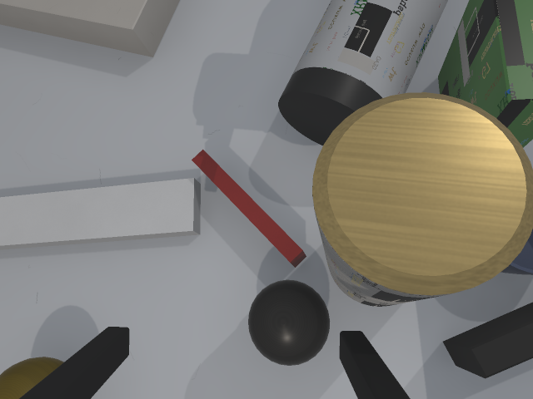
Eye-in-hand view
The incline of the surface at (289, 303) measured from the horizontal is 24 deg.
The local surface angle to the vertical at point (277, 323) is 82 deg.
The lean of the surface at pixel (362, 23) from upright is 89 deg.
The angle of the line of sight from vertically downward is 19 deg.
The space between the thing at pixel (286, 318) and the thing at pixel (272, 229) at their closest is 0.009 m.
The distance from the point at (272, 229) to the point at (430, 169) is 0.124 m.
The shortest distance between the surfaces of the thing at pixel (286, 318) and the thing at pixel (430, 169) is 0.011 m.
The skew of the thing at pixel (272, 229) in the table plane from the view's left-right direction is 47 deg.
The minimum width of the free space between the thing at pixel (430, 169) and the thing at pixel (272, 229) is 0.012 m.
